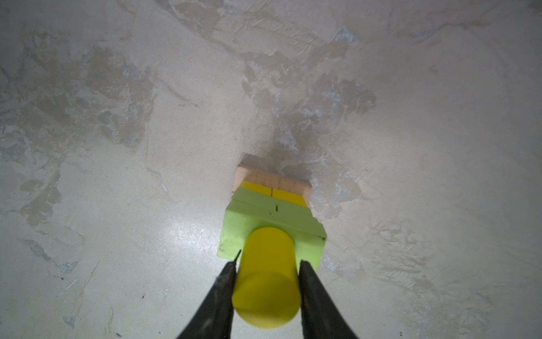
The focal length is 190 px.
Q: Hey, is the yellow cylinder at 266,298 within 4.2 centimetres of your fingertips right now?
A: yes
